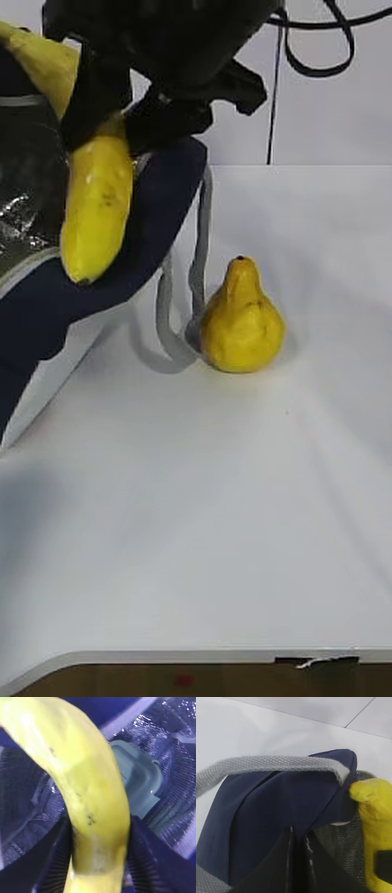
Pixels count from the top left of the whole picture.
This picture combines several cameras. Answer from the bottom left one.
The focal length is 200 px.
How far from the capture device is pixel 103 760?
0.310ft

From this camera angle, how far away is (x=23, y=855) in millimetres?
80

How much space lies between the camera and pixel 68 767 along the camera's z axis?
8.9cm

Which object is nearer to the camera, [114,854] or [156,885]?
[156,885]

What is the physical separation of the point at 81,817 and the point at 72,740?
36mm

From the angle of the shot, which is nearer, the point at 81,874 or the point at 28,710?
the point at 28,710

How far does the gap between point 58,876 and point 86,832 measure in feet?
0.073

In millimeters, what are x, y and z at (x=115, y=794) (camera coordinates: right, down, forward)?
(8, 0, 98)

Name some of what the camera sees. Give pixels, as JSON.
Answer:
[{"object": "lunch box", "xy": [138, 783]}]

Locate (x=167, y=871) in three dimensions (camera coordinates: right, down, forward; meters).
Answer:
(0.023, 0.025, 0.068)

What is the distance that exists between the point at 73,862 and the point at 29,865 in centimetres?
4.1

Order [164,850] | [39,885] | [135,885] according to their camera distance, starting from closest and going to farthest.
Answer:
[39,885], [164,850], [135,885]

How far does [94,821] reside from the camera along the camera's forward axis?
97mm

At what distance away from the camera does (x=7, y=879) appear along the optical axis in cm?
6.4

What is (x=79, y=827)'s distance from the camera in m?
0.100

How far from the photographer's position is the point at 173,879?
6.3 cm

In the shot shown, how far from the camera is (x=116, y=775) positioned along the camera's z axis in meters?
0.099
